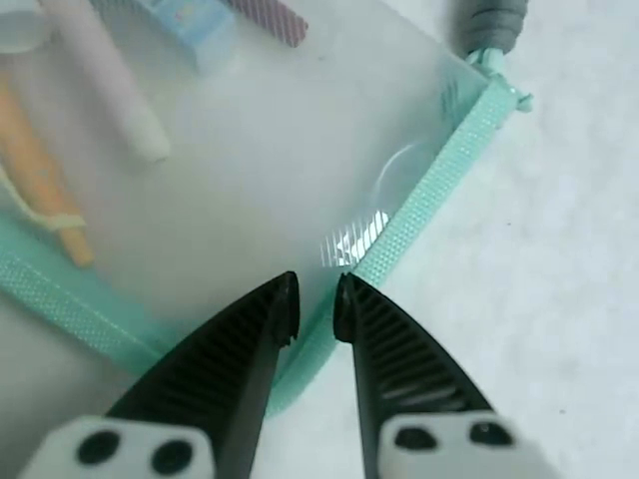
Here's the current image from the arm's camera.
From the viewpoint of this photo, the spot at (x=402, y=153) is 15 centimetres away.
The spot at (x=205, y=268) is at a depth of 14 centimetres.
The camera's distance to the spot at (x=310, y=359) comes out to 14 centimetres.
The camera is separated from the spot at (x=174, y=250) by 14 centimetres.
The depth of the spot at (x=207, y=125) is 14 centimetres.
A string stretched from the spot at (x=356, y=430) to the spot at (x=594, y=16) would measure 16 centimetres.
